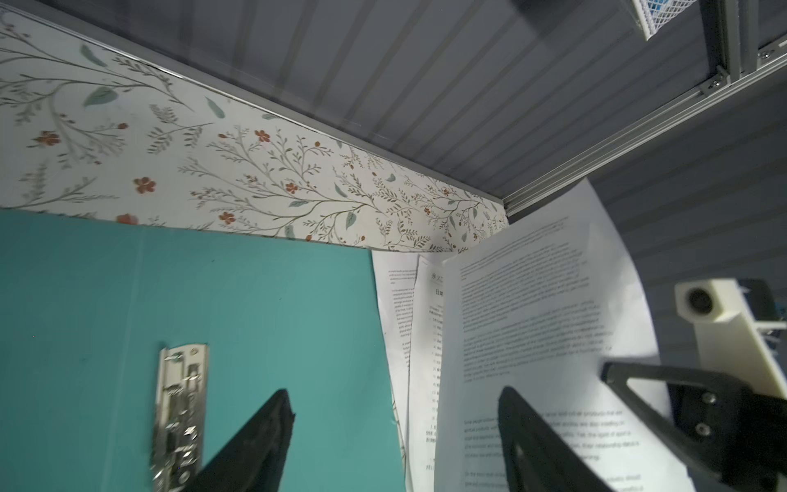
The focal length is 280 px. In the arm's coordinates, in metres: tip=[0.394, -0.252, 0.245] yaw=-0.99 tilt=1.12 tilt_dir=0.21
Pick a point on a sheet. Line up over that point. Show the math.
Sheet: at (547, 308)
Going straight down, the gripper lands at: (243, 416)
Error right in the picture ≈ 0.197 m
Error up in the picture ≈ 0.078 m
Picture right, in the arm's axes = (cos(yaw), sin(yaw)) = (cos(-0.99), sin(-0.99)) = (0.549, -0.836)
Picture up, in the arm's axes = (-sin(yaw), cos(yaw)) = (0.836, 0.549)
Move = error right * picture right + error up * picture up = 0.197 * (0.549, -0.836) + 0.078 * (0.836, 0.549) = (0.173, -0.122) m
Goal = tip + move = (0.394, -0.252) + (0.173, -0.122) = (0.567, -0.374) m
Length of the move = sqrt(0.173^2 + (-0.122)^2) = 0.212 m
Lined up already (within 0.02 m)? 0.212 >= 0.02, so no
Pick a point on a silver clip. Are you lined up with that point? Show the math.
Silver clip: at (178, 426)
Going straight down, the gripper lands at: (243, 416)
Error right in the picture ≈ -0.047 m
Error up in the picture ≈ -0.006 m
Picture right, in the arm's axes = (cos(yaw), sin(yaw)) = (cos(-0.99), sin(-0.99)) = (0.549, -0.836)
Picture up, in the arm's axes = (-sin(yaw), cos(yaw)) = (0.836, 0.549)
Move = error right * picture right + error up * picture up = -0.047 * (0.549, -0.836) + (-0.006) * (0.836, 0.549) = (-0.031, 0.036) m
Goal = tip + move = (0.394, -0.252) + (-0.031, 0.036) = (0.363, -0.216) m
Length of the move = sqrt((-0.031)^2 + 0.036^2) = 0.048 m
Lined up (within 0.02 m)? 0.048 >= 0.02, so no
